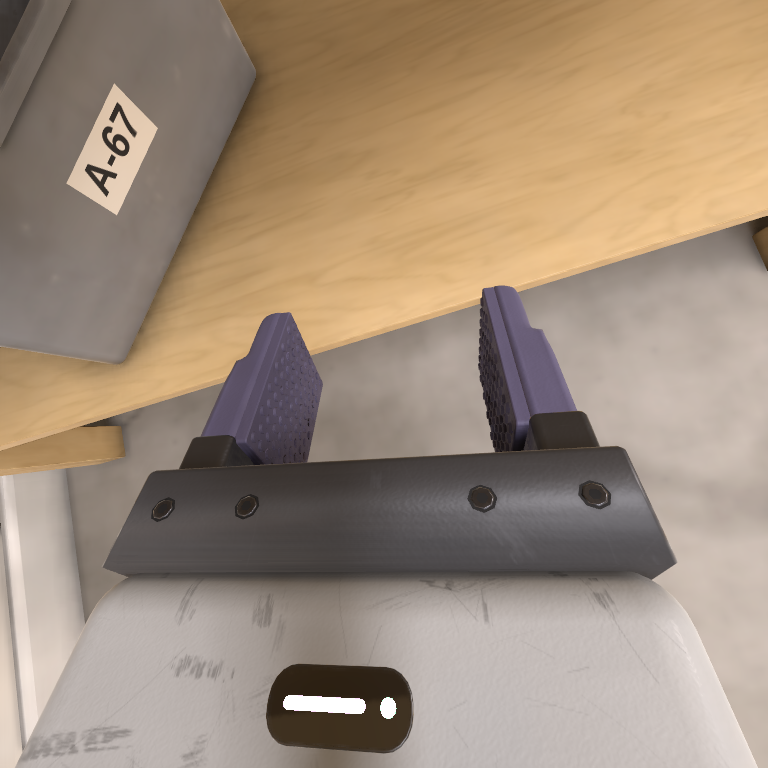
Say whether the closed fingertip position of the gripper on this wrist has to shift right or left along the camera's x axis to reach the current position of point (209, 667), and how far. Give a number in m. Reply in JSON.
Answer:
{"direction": "left", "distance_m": 0.028}

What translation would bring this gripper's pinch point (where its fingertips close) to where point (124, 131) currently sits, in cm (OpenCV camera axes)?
(-22.7, -20.3, 17.8)

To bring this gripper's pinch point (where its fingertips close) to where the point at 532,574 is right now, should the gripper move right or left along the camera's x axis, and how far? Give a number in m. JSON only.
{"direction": "right", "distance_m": 0.020}

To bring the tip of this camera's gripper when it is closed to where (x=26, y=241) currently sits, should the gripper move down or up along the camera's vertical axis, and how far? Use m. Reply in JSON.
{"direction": "up", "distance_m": 0.095}

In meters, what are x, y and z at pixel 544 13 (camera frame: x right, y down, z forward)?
(0.163, -0.376, 0.362)

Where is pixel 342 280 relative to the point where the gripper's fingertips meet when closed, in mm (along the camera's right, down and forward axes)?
(-45, -91, 238)

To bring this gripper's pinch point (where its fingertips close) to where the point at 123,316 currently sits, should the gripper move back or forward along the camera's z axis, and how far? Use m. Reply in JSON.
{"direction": "forward", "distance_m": 0.246}

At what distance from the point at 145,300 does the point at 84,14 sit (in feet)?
0.740

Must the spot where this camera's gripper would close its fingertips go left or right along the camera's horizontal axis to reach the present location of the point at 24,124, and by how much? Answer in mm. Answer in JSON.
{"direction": "left", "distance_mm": 255}

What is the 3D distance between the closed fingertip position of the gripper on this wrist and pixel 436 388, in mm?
467

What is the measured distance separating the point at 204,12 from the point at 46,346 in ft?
1.112

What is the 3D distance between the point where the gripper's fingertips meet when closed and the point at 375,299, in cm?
24.0

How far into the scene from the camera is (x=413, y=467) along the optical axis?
0.219 ft

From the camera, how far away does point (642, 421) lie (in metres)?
0.533

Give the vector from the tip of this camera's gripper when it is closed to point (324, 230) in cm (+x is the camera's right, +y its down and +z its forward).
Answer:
(-6.6, -14.7, 24.7)

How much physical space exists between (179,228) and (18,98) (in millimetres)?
162

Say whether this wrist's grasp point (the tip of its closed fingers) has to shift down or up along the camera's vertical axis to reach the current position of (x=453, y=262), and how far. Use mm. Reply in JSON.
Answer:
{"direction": "up", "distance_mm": 104}

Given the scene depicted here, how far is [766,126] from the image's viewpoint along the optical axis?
12.45 inches

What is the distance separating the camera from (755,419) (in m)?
0.509

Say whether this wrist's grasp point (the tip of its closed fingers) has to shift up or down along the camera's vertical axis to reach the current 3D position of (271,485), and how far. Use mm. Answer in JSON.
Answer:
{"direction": "down", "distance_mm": 35}
